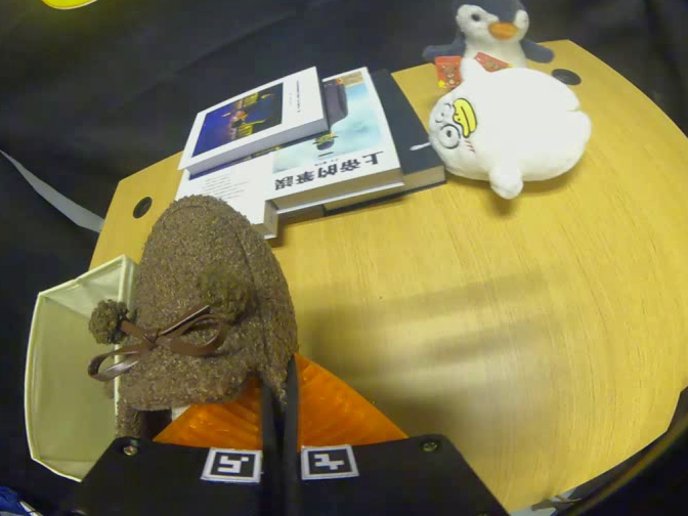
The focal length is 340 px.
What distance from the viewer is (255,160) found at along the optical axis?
425 millimetres

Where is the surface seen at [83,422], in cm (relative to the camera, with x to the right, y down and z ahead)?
(-30.7, 25.5, 27.8)

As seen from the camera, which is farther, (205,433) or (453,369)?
(453,369)

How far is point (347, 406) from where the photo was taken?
10.5cm

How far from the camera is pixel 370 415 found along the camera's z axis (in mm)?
99

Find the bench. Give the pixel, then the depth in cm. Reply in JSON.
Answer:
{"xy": [538, 308], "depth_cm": 29.9}

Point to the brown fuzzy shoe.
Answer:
(205, 298)

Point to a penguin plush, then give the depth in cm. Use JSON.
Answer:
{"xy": [488, 27], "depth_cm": 27.8}

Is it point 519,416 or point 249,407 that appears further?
point 519,416

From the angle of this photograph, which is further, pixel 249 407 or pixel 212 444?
pixel 249 407

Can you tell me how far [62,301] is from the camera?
31.1cm

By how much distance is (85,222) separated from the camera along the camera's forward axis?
864 millimetres

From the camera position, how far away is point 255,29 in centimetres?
47.4

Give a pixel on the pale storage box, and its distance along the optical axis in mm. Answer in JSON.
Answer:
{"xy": [68, 380], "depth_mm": 287}

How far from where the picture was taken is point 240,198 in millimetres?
402

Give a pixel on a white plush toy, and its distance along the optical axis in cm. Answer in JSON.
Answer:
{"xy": [512, 129], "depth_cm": 29.5}

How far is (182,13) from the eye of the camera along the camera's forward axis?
0.407m

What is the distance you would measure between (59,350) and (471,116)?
1.902ft

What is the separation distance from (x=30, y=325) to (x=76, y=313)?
1.818 ft

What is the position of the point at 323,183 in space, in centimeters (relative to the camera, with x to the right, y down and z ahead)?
(-2.2, -9.5, 36.7)

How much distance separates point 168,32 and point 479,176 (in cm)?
62.1

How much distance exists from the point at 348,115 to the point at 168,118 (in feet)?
1.543
